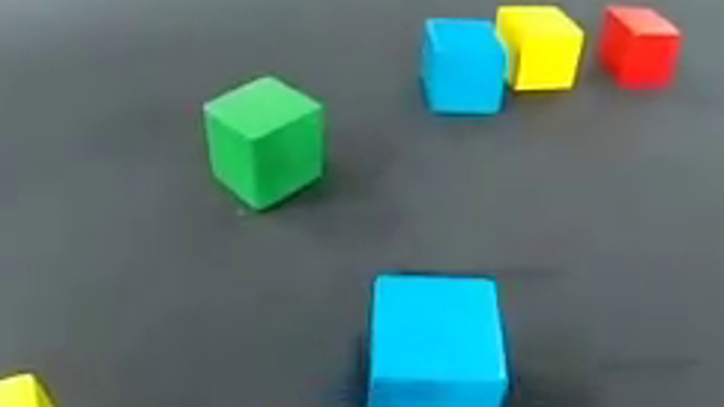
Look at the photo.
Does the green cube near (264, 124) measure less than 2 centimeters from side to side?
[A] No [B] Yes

A

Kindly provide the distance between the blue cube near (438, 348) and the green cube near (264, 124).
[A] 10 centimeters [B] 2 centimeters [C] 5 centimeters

A

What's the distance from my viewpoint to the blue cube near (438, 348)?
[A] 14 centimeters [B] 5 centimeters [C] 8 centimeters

A

